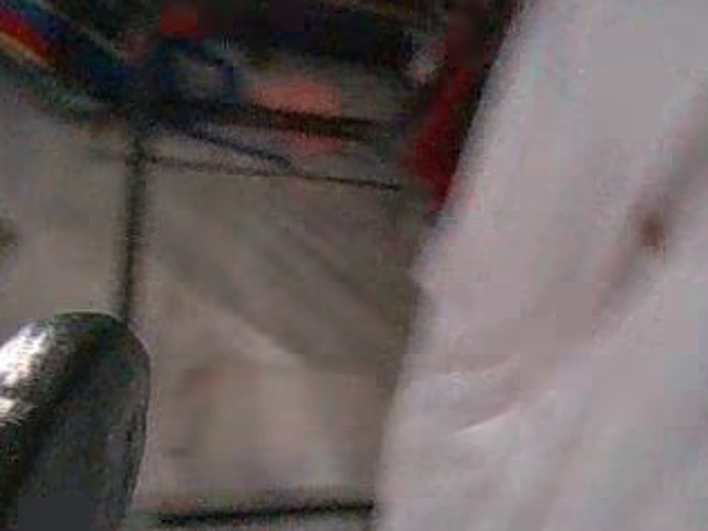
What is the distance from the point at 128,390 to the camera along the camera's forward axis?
9.7cm

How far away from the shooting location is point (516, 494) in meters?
0.356

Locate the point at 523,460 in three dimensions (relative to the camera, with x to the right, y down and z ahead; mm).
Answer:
(67, 78, 356)

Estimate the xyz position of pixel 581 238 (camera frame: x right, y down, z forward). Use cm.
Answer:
(9.1, -1.1, 36.3)

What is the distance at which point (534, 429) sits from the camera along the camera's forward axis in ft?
1.167

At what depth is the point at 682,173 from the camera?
0.326m

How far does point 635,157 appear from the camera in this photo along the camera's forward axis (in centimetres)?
34.5

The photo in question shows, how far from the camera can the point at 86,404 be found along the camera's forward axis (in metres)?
0.081

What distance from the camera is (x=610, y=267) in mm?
350

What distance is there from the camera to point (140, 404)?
10.3cm

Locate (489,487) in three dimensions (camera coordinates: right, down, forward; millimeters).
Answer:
(56, 93, 374)

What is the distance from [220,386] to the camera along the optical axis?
1.051 meters
